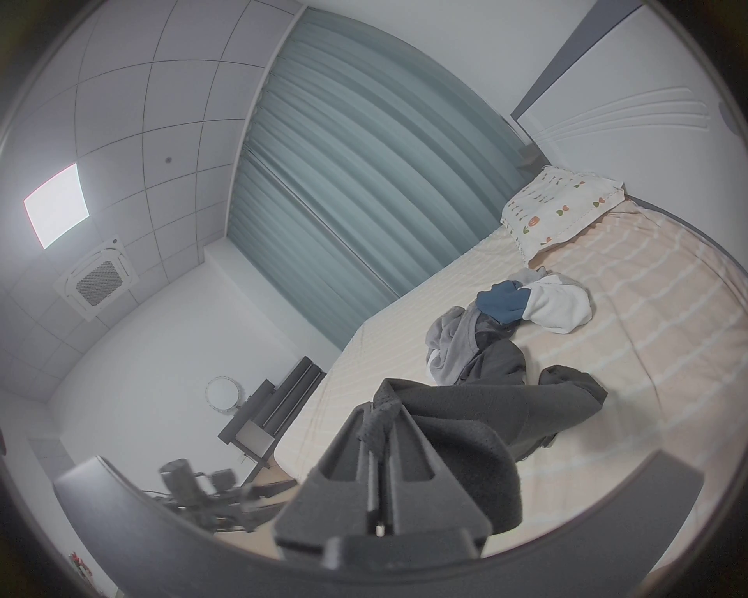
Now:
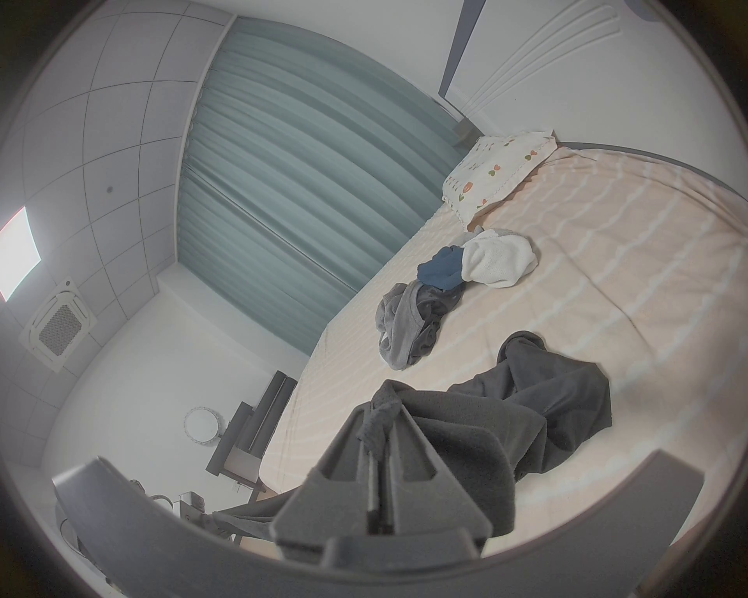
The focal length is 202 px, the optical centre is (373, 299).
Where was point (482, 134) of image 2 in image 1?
[548, 163]
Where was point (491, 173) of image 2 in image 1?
[559, 212]
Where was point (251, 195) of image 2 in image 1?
[308, 186]
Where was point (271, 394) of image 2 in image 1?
[294, 377]
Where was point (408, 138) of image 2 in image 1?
[472, 152]
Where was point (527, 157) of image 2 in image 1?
[595, 203]
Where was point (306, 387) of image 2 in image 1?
[336, 380]
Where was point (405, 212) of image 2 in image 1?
[459, 225]
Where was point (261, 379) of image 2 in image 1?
[288, 361]
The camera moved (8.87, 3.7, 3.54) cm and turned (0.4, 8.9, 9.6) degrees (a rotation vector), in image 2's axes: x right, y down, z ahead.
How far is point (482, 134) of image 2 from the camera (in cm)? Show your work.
Match in image 1: (548, 163)
Lens distortion: too large to triangulate
Depth by eye ≈ 85.3 cm
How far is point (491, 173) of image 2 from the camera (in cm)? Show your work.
Match in image 1: (559, 212)
Lens distortion: too large to triangulate
Depth by eye ≈ 53.0 cm
